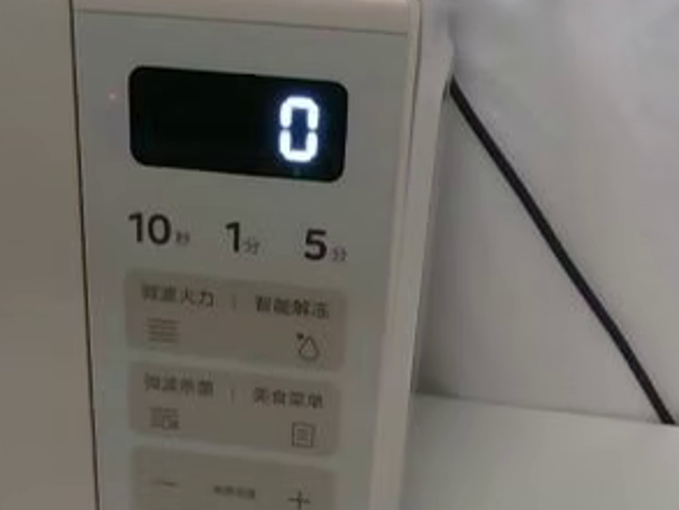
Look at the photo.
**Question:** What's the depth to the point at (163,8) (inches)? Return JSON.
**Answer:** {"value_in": 8.7}

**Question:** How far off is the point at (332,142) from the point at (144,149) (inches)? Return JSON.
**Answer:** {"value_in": 1.9}

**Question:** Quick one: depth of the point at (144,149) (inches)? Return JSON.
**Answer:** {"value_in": 9.1}

